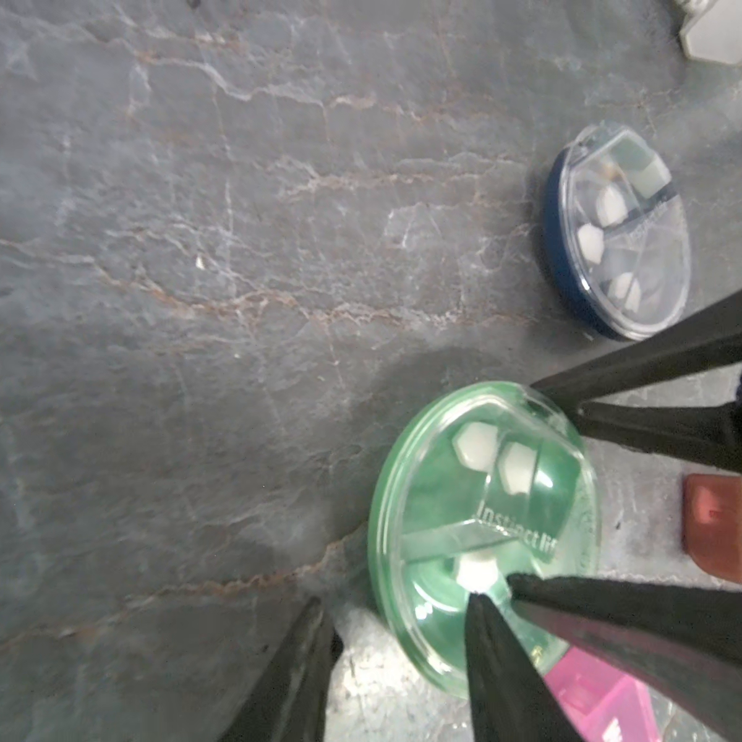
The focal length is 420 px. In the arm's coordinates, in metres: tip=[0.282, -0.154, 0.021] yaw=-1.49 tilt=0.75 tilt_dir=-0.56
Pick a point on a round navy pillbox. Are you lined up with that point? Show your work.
Round navy pillbox: pixel (622, 237)
Spot straight below the gripper: (392, 606)
Error right in the image ≈ 0.099 m
Error up in the image ≈ 0.103 m
Image right, in the arm's axes = (cos(yaw), sin(yaw)) = (cos(-1.49), sin(-1.49)) = (0.081, -0.997)
Image up, in the arm's axes = (-sin(yaw), cos(yaw)) = (0.997, 0.081)
Move = error right × image right + error up × image up = 0.099 × (0.081, -0.997) + 0.103 × (0.997, 0.081) = (0.111, -0.090) m
Goal = tip + move = (0.282, -0.154) + (0.111, -0.090) = (0.393, -0.244) m
Length of the move = √(0.111² + (-0.090)²) = 0.143 m
Lined up (within 0.02 m)? 0.143 ≥ 0.02, so no
